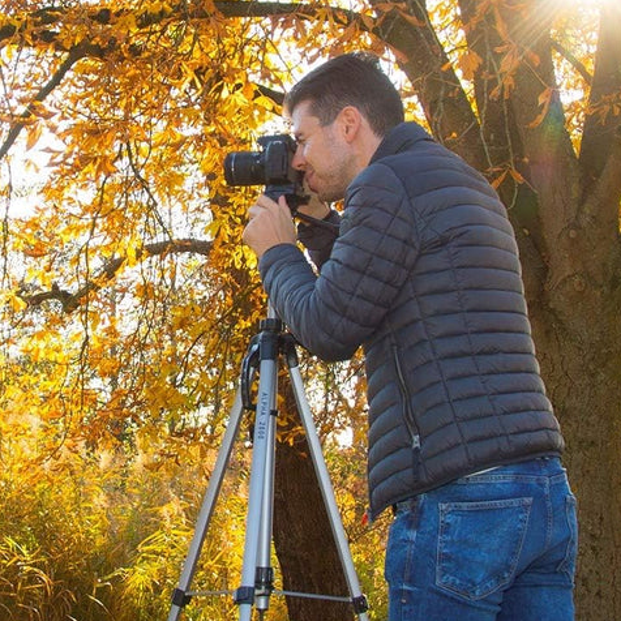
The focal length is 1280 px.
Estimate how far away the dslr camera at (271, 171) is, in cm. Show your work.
Edges: (223, 173), (300, 173)
Physical span ≈ 18.0 cm
Apparent span = 300 − 223 = 77 px
Depth = focal length × physical span ÷ apparent span = 1280 × 18.0 ÷ 77 = 299.2 cm
